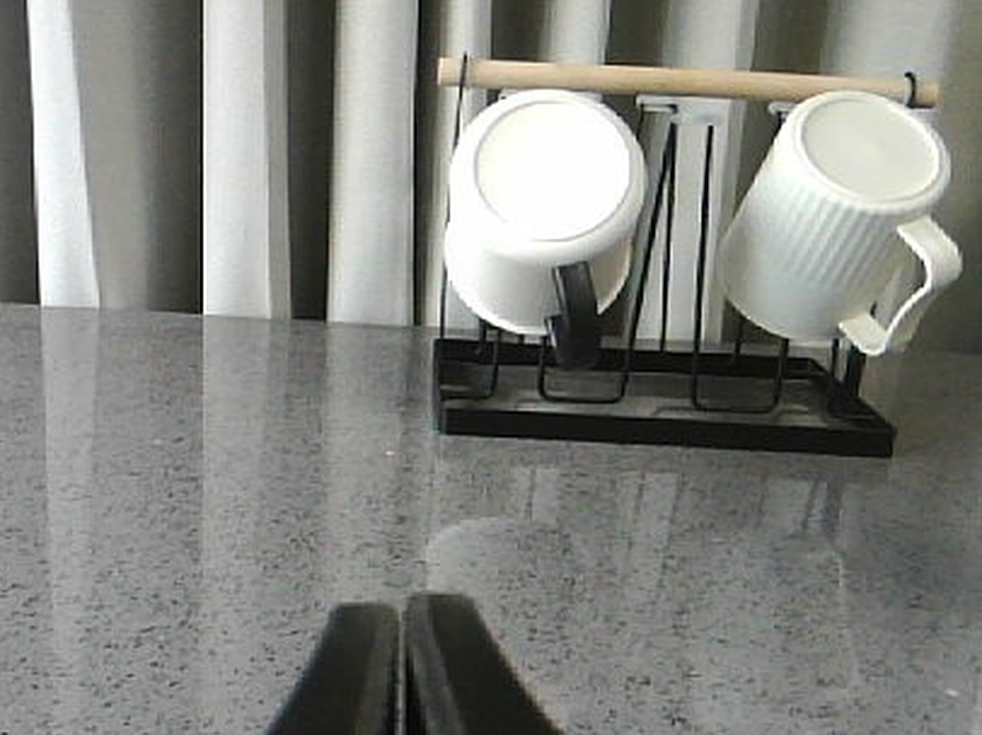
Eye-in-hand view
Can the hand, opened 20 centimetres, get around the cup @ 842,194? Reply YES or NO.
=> YES
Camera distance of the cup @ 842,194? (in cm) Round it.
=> Looks like 51 centimetres.
